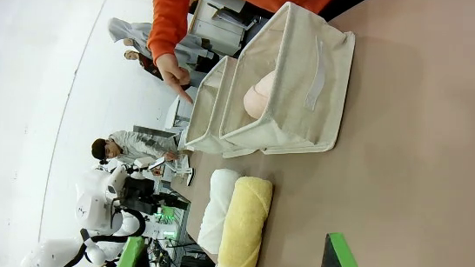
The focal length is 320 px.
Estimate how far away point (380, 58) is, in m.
0.423
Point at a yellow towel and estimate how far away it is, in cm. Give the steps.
Pixel: (249, 208)
Edge pixels: (224, 225), (261, 233)
Size in the image = √((261 - 224)² + (233 - 225)²) = 38 px
Real size ≈ 7.6 cm
Distance from the camera = focal length × real size / size in the image = 320 × 7.6 / 38 = 64.0 cm
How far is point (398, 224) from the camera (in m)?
0.333
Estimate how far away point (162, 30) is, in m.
0.851
